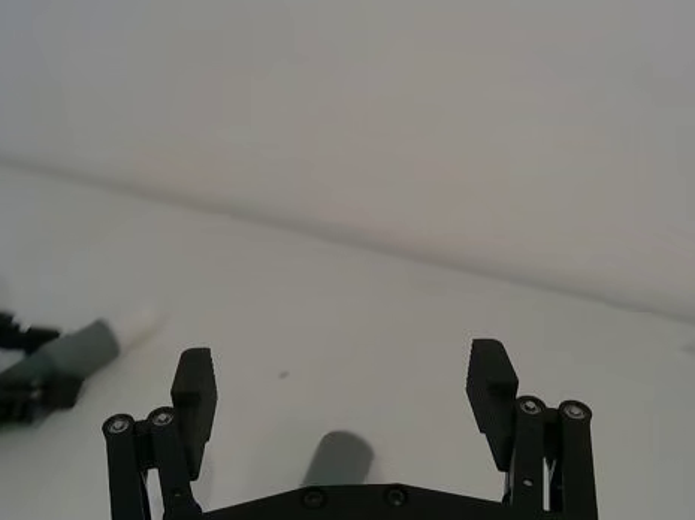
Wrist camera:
depth of the spot at pixel [532, 232]
Roughly 43.8 cm.
I want to know how far the spot at pixel [425, 466] is from the camera.
The camera is 30.4 cm from the spot at pixel [425, 466].
Who's farther from the camera here, the spot at pixel [480, 263] or the spot at pixel [658, 65]?
That would be the spot at pixel [480, 263].
What's the depth of the spot at pixel [144, 236] in this frame?
Its depth is about 46.7 cm.
Tell me if the spot at pixel [691, 56] is beyond 23 cm from the camera. (Y/N)
Y
